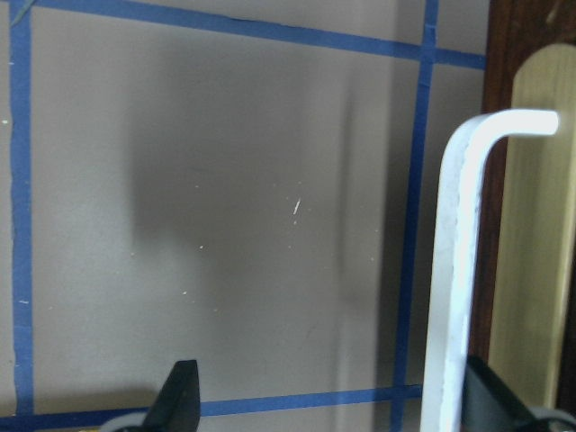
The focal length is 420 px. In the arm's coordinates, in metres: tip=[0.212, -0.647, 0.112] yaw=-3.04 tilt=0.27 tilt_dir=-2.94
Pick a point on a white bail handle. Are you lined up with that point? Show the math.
White bail handle: pixel (454, 271)
Spot straight below the gripper: (264, 292)
Gap right in the picture ≈ 0.040 m
Gap up in the picture ≈ 0.039 m
Picture right, in the arm's axes = (cos(yaw), sin(yaw)) = (cos(-3.04), sin(-3.04)) = (-0.995, -0.101)
Picture up, in the arm's axes = (-sin(yaw), cos(yaw)) = (0.101, -0.995)
Move = gap right * picture right + gap up * picture up = 0.040 * (-0.995, -0.101) + 0.039 * (0.101, -0.995) = (-0.036, -0.043) m
Goal = tip + move = (0.212, -0.647) + (-0.036, -0.043) = (0.176, -0.690) m
Distance to move = sqrt((-0.036)^2 + (-0.043)^2) = 0.056 m
Lined up (within 0.02 m)? 0.056 >= 0.02, so no
